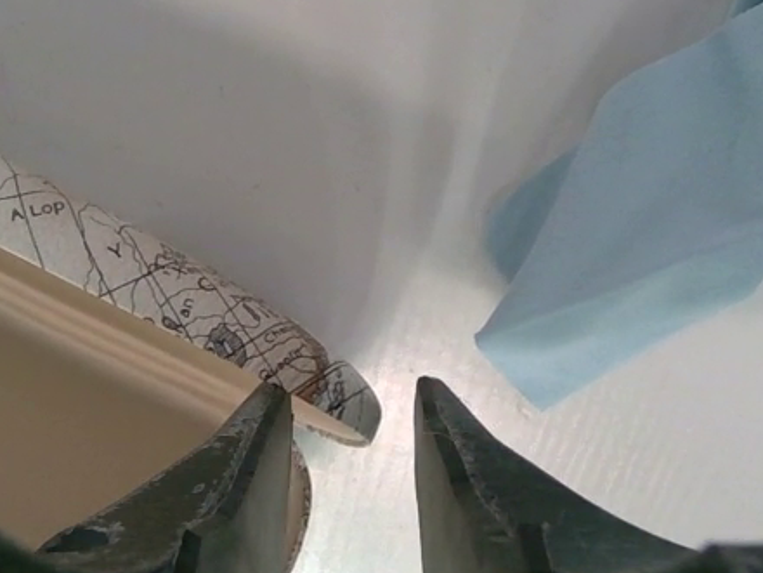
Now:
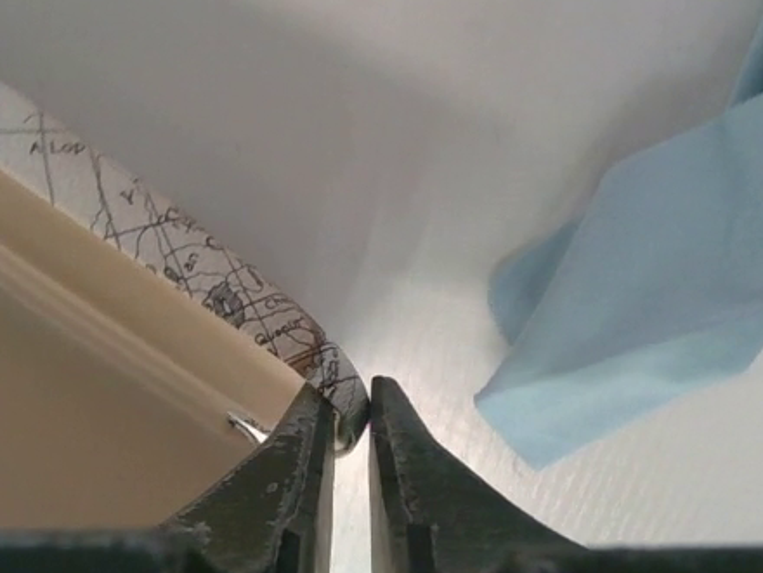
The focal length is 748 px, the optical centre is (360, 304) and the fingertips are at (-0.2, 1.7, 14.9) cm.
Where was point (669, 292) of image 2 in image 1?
[672, 215]
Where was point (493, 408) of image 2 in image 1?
[495, 347]
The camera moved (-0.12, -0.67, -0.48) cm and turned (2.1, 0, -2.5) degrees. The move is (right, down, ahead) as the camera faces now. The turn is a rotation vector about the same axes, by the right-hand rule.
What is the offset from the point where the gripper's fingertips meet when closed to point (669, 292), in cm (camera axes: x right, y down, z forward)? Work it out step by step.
In image 1: (672, 215)
Lens distortion: small
Without the rotation = (672, 215) rotated by (-2.1, 0, 2.5) degrees = (674, 256)
Parallax in y = 256 - 292 = -36 px
Pixels from centre = 256 - 304 = -48 px
Depth = (focal length * move down - pixels from centre * move ahead) / parallax = (748 * (-0.67) - (-48) * (-0.48)) / (-36) = (-501.16 - 23.04) / (-36) = -524.2 / (-36) = 14.6 cm
Right of the camera = (x - centre x) * depth / focal length = (669 - 360) * 14.6 / 748 = 6.0 cm
Down from the camera = (y - centre y) * depth / focal length = (292 - 304) * 14.6 / 748 = -0.2 cm
Offset = (right, down, depth) - fingertips = (6.0, -0.2, 14.6) - (-0.2, 1.7, 14.9) = (6.2, -1.9, -0.3) cm
Is that point where the fingertips would close? no
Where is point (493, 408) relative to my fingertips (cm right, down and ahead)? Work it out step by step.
In image 1: (495, 347)
Lens distortion: small
Without the rotation = (495, 347) rotated by (-2.1, 0, 2.5) degrees = (493, 380)
Parallax in y = 380 - 408 = -28 px
Pixels from centre = 380 - 304 = 76 px
Depth = (focal length * move down - pixels from centre * move ahead) / parallax = (748 * (-0.67) - 76 * (-0.48)) / (-28) = (-501.16 - (-36.48)) / (-28) = -464.68 / (-28) = 16.6 cm
Right of the camera = (x - centre x) * depth / focal length = (493 - 360) * 16.6 / 748 = 3.0 cm
Down from the camera = (y - centre y) * depth / focal length = (408 - 304) * 16.6 / 748 = 2.3 cm
Offset = (right, down, depth) - fingertips = (3.0, 2.3, 16.6) - (-0.2, 1.7, 14.9) = (3.2, 0.6, 1.7) cm
Is that point where the fingertips would close? maybe
